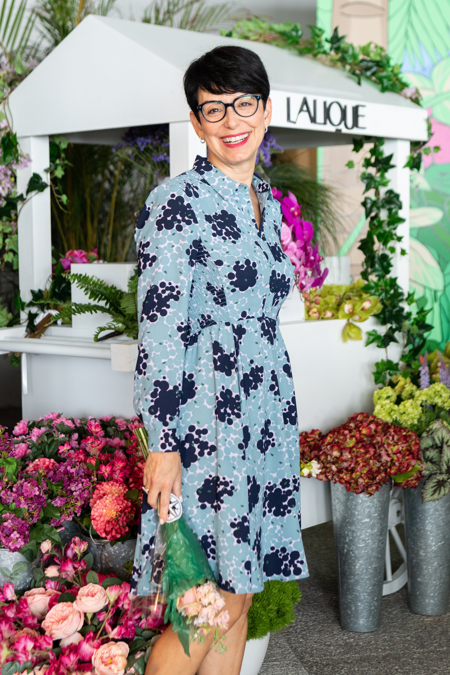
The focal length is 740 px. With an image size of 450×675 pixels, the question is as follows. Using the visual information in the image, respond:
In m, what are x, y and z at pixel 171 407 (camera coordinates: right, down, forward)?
(-0.10, 0.14, 1.43)

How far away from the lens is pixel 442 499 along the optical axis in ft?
8.54

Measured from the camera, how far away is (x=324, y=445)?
2510 mm

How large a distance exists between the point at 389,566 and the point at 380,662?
57 centimetres

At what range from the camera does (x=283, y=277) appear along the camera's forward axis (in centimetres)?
168

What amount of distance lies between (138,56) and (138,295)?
1.15 m

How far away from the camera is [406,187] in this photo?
3079 millimetres

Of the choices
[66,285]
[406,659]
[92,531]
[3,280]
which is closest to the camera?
[92,531]

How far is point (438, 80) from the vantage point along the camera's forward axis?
4.70 m

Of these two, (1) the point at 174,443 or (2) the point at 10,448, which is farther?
(2) the point at 10,448

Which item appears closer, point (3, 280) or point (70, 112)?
point (70, 112)

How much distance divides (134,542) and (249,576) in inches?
19.7

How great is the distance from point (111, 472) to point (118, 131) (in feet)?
5.36

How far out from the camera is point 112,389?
2.45 m

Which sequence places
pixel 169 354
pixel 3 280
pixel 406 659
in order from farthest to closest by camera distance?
pixel 3 280 → pixel 406 659 → pixel 169 354

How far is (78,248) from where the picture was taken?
157 inches

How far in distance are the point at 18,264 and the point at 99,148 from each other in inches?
63.7

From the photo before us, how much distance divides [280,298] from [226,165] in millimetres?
327

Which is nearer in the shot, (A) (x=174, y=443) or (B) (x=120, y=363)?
(A) (x=174, y=443)

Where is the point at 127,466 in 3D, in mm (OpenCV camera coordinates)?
(-270, 357, 2038)

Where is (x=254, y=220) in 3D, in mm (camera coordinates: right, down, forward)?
(67, -263, 1658)

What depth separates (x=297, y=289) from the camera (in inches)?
103

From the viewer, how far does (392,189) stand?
3032mm
